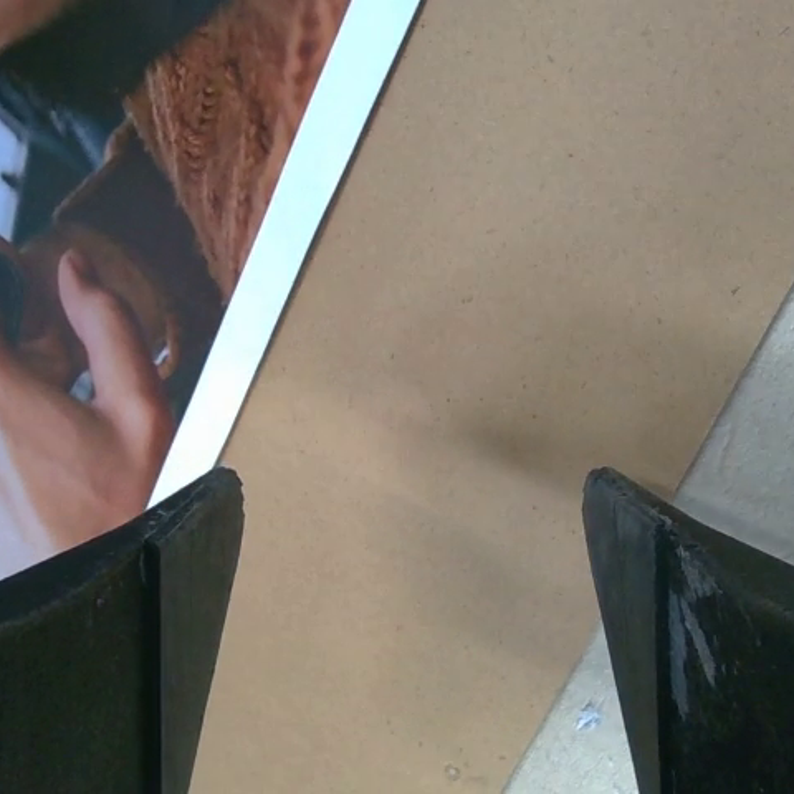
How far are the tips of the gripper jaws from the backing board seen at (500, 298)?
a: 5.1 centimetres b: 3.0 centimetres c: 1.7 centimetres
a
